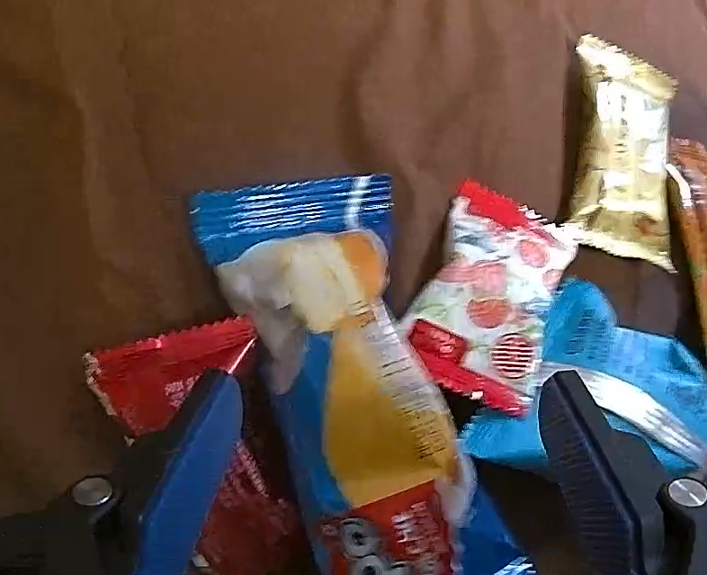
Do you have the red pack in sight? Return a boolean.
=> true
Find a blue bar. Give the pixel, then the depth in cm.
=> (369,435), 12.5 cm
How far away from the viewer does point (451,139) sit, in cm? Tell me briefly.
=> Approximately 17.8 cm.
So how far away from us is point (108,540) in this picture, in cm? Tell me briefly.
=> Somewhere near 6.9 cm.
